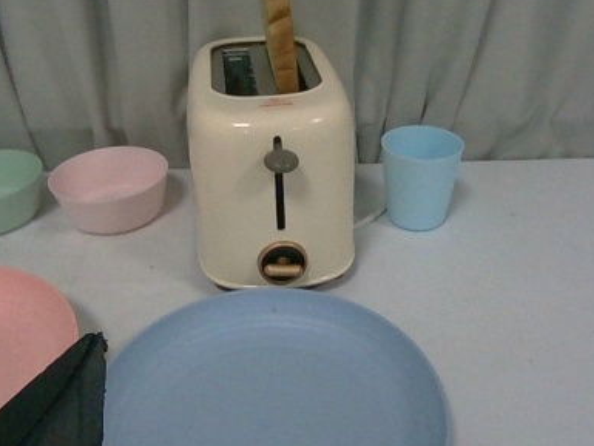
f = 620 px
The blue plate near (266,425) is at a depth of 40.6cm.
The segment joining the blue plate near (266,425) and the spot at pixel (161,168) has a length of 33.7cm.
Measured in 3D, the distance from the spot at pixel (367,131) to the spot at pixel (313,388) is 35.0cm.
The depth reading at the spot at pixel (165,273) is 55.8cm.
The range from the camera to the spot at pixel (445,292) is 53.3cm.
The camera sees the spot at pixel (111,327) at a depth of 49.9cm.
